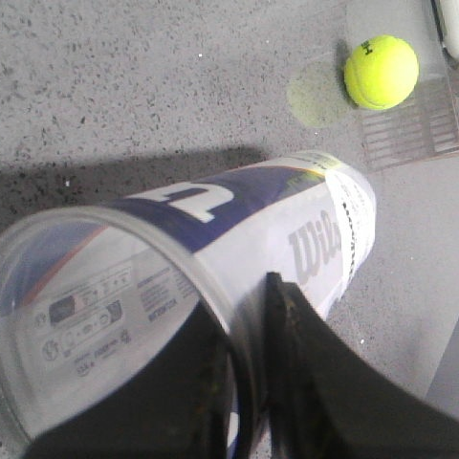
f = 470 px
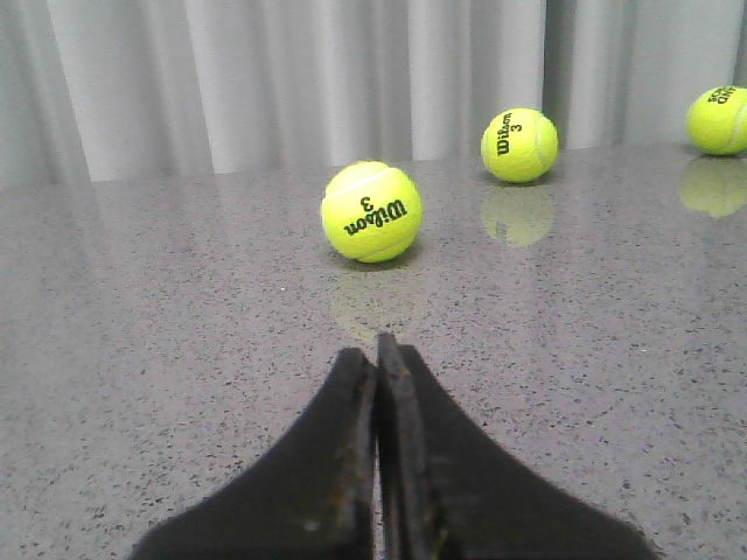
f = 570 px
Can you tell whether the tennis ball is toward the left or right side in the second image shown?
Right.

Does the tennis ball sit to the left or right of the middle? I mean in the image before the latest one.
Right.

